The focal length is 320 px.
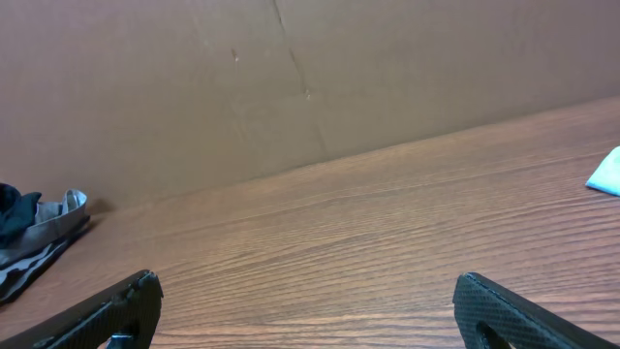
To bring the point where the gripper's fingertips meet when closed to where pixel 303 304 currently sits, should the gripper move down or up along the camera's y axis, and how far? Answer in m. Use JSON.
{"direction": "down", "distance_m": 0.105}

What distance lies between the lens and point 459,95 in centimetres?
56.8

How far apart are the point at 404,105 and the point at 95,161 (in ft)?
2.281

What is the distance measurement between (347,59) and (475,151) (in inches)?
10.47

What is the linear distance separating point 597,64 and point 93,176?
3.410ft

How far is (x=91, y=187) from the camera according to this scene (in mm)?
766

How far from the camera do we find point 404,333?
0.889 feet

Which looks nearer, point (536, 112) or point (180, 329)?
point (180, 329)

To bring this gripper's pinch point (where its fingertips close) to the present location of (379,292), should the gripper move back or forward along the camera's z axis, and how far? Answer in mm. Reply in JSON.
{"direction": "forward", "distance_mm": 222}

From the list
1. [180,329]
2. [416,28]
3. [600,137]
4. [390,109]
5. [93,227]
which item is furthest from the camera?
[93,227]

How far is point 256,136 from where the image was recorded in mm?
649

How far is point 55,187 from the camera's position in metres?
0.780

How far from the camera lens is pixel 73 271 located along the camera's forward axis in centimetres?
57.3

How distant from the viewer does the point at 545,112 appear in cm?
54.6

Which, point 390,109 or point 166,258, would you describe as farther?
point 390,109

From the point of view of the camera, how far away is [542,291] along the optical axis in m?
0.264

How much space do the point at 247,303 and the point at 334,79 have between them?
1.336 ft

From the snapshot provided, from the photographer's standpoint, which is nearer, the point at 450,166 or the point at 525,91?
the point at 450,166

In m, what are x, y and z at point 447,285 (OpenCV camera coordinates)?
(0.134, 0.107, 0.299)

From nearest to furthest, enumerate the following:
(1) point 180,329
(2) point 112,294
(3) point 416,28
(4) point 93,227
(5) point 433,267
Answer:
(2) point 112,294 → (5) point 433,267 → (1) point 180,329 → (3) point 416,28 → (4) point 93,227

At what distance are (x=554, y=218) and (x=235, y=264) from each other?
38.6 centimetres

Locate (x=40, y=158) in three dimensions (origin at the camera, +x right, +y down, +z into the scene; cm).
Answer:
(-63.3, -3.5, 73.8)

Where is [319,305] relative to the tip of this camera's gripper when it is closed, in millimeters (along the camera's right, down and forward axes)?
(13, 103, 231)

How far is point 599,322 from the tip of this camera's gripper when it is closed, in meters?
0.266

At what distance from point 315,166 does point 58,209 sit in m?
0.565

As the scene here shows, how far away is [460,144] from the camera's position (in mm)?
540

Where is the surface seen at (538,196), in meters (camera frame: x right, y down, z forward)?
(0.273, 0.027, 0.368)
